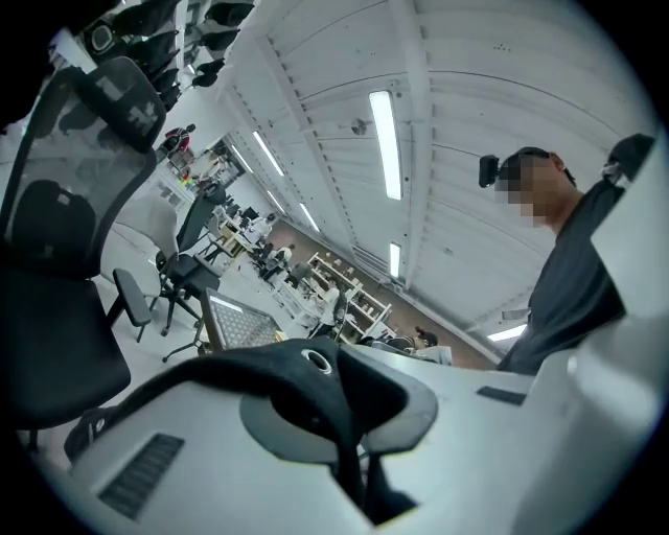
Input: What distance is there between the spot at pixel (353, 338) and the spot at pixel (396, 246) (m)?
Output: Approx. 2.45 m
Input: Estimate depth: the spot at pixel (390, 160). (in m)
Output: Approx. 1.44 m
Input: What depth would a depth sensor at the camera report for the spot at pixel (396, 246) (m)?
Output: Approx. 2.69 m
Input: Please report the distance between the lens and the spot at pixel (387, 303). (in m)
Output: Approx. 4.27 m
Input: Looking at this photo, would you say the spot at pixel (353, 338) is nearer to the camera than the spot at pixel (331, 133)?
Output: No
Input: Please estimate how far the spot at pixel (297, 319) lies from the spot at pixel (390, 160). (in m)
Output: Approx. 2.28 m
Input: closer one? the spot at pixel (297, 319) / the spot at pixel (289, 194)
Output: The spot at pixel (297, 319)
